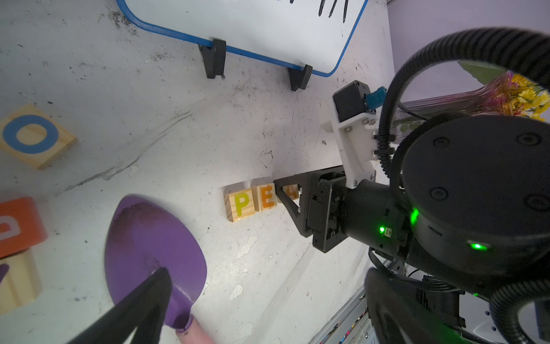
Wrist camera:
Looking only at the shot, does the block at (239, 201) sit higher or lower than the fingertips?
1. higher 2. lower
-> 1
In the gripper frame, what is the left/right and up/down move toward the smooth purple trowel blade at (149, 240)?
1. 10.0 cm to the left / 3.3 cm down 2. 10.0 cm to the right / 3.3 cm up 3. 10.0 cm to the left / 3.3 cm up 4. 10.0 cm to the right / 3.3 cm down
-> 1
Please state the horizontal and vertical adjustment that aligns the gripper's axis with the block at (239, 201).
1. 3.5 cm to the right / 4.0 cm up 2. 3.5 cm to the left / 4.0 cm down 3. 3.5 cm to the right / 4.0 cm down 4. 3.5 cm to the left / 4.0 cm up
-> 2
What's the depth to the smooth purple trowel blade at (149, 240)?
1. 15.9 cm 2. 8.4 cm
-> 1
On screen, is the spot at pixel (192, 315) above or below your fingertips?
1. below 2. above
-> 1
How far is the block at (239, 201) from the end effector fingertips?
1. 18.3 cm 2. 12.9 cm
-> 2
